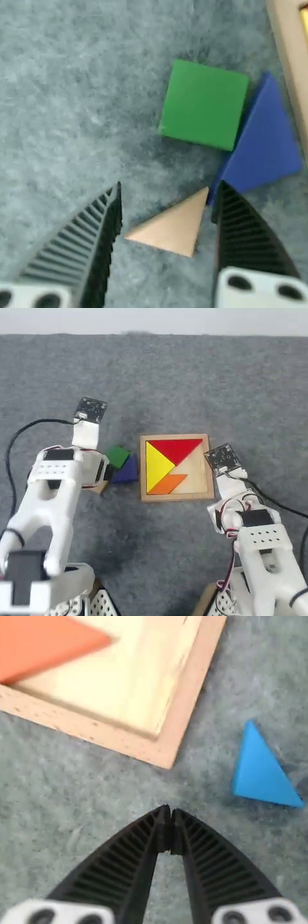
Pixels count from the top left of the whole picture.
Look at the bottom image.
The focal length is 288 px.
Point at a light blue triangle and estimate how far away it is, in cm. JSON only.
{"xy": [259, 773], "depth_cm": 13.1}
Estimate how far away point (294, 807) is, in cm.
14.0
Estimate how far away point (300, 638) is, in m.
0.14
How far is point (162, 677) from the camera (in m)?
0.13
